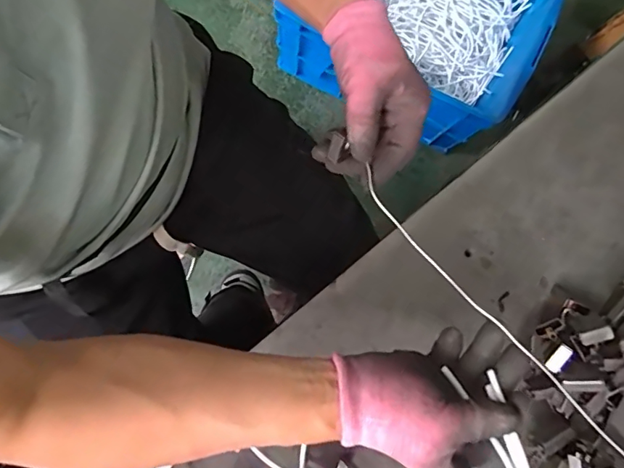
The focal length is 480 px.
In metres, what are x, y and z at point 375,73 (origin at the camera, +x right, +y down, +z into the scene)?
(0.047, -0.119, 0.339)

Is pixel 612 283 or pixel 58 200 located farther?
pixel 612 283

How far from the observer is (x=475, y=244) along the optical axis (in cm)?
50.8

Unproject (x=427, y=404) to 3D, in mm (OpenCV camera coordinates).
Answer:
(74, 107, 320)

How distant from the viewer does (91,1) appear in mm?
230

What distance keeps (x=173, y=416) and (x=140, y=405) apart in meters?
0.02

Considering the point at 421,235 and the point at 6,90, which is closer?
the point at 6,90

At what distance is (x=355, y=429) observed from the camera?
0.33 meters

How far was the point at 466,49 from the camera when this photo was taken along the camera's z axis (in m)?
1.09

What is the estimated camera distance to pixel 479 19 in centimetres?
106.9

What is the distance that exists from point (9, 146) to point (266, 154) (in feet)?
1.11

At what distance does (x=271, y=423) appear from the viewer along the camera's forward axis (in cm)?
33.1

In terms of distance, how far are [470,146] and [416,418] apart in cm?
106.7

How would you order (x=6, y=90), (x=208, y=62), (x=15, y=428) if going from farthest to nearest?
(x=208, y=62)
(x=15, y=428)
(x=6, y=90)

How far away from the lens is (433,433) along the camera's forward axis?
317 mm

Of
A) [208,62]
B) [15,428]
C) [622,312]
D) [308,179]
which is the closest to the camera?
[15,428]

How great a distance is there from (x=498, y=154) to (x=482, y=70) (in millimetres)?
689

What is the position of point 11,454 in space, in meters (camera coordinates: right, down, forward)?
(-0.180, 0.129, 0.304)

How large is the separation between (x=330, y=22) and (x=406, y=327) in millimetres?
297

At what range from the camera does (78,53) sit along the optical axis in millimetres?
242

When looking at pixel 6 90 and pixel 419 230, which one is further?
pixel 419 230

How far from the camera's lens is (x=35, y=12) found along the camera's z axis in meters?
0.20

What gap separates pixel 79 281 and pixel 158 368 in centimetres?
18.4
